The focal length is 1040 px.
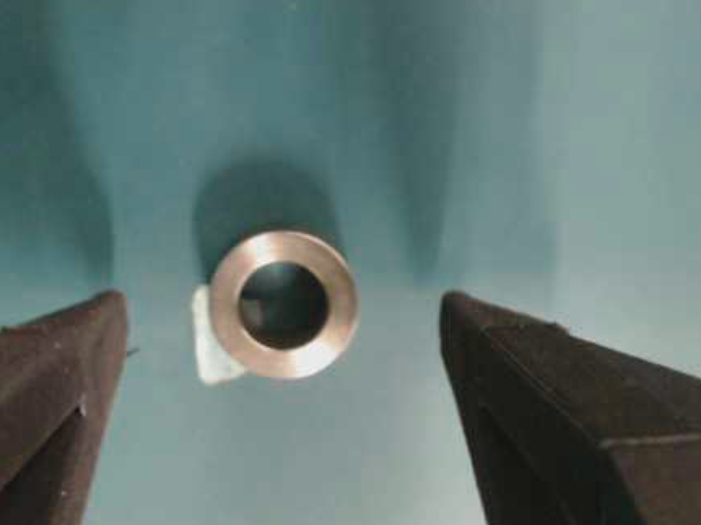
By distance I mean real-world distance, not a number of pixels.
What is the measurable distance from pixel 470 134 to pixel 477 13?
0.74 inches

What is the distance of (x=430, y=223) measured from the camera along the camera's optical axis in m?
0.171

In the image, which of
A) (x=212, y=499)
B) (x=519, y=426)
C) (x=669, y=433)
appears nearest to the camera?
(x=669, y=433)

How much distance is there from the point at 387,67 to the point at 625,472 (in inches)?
3.38

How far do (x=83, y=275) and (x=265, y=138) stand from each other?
0.122 ft

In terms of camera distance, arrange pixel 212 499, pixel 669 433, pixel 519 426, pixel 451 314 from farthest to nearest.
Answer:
pixel 212 499 > pixel 451 314 > pixel 519 426 > pixel 669 433

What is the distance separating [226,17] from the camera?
0.160m

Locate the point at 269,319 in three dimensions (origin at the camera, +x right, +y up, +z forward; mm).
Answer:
(-14, -10, 173)

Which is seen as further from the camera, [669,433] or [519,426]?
[519,426]

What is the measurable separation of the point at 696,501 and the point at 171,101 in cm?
10.3

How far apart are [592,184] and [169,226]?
0.228 ft

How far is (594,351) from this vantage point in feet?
0.425

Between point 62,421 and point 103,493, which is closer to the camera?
point 62,421

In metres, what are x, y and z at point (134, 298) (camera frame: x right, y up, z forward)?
(-0.036, -0.006, 0.170)

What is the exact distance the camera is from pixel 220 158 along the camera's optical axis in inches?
6.51

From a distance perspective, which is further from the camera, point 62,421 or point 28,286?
point 28,286

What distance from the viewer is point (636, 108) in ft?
0.555

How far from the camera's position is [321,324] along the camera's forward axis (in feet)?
0.557

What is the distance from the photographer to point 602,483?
10.4cm

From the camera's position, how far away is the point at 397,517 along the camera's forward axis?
184 mm

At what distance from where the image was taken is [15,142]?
0.532 feet

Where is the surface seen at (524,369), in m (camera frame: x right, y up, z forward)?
(0.021, -0.013, 0.127)

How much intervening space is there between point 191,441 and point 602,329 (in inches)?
2.87
